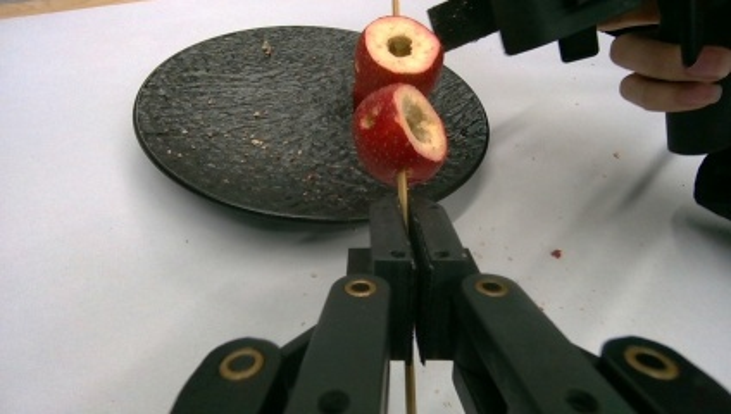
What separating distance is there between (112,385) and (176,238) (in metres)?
0.065

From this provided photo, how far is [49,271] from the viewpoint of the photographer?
0.156 m

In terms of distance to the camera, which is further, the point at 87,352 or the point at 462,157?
the point at 462,157

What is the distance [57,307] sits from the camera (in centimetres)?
14.7

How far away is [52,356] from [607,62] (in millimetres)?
484

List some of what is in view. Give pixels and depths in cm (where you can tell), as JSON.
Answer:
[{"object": "black round plate", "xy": [242, 111], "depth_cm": 23.1}, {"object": "thin wooden skewer", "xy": [400, 185]}, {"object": "small red crumb", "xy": [557, 254], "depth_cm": 19.6}]

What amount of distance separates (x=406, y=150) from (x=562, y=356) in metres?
0.066

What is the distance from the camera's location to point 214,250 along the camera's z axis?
0.566 ft

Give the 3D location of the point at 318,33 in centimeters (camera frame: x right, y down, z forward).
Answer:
(-3.8, -13.8, 29.7)

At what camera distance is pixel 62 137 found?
0.701 feet

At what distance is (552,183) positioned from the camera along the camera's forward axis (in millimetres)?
237

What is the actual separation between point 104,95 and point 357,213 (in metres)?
0.199

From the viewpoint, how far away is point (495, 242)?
19.8 centimetres

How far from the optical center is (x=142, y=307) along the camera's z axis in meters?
0.151

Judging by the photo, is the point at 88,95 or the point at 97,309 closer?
the point at 97,309

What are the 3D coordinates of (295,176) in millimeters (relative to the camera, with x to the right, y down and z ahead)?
(-37, -16, 197)

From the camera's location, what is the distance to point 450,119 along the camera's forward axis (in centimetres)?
24.3

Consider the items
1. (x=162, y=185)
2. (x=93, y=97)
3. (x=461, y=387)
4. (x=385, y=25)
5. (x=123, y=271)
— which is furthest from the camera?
(x=93, y=97)
